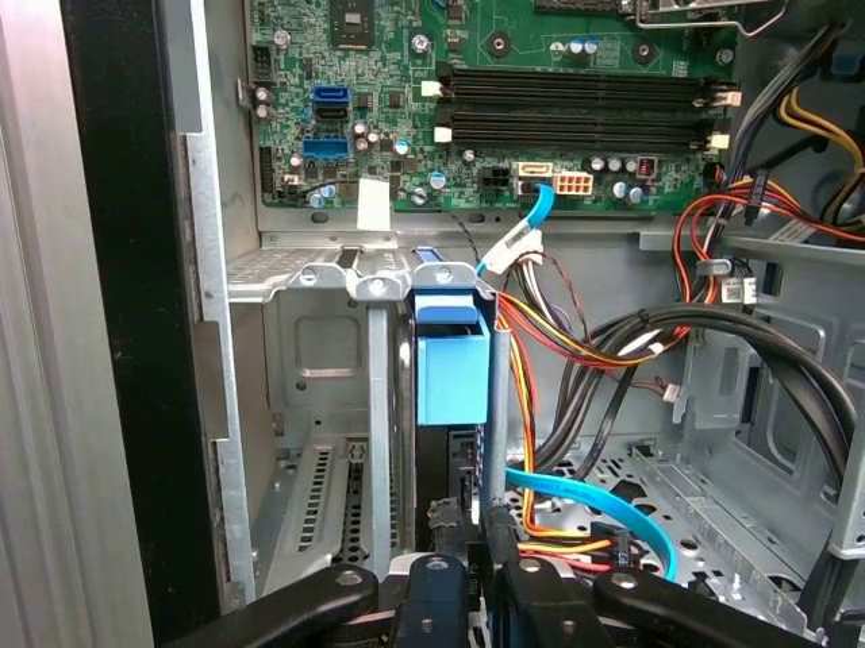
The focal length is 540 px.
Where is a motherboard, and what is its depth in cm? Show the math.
Position in the image: (457, 101)
Edge pixels: (253, 108), (727, 108)
Apparent size = 727 - 253 = 474 px
True size ≈ 24.0 cm
Depth = focal length · true size / apparent size = 540 · 24.0 / 474 = 27.3 cm
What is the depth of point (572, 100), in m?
0.27
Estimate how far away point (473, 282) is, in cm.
14.7
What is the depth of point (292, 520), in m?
0.24
